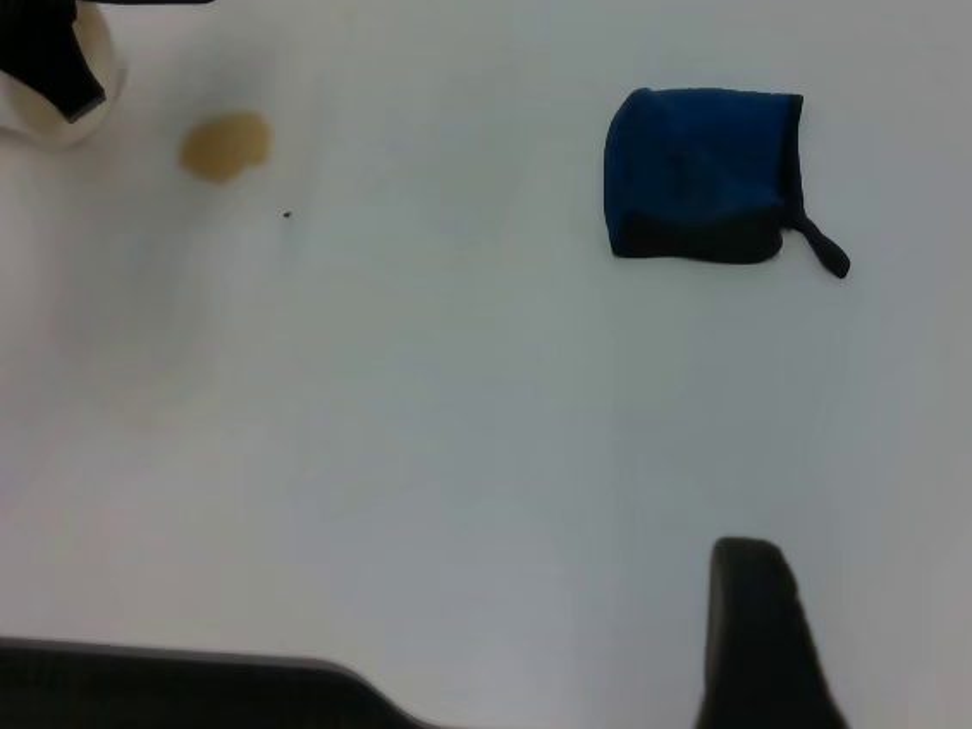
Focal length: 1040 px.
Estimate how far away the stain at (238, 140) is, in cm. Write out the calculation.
Physical size ≈ 5.6 cm
Opposite edges: (184, 167), (269, 125)
Size in the image = √((269 - 184)² + (167 - 125)²) = 95 px
Depth = focal length · physical size / size in the image = 1040 · 5.6 / 95 = 61.3 cm
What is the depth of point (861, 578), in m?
0.49
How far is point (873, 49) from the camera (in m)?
0.67
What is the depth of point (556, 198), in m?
0.61
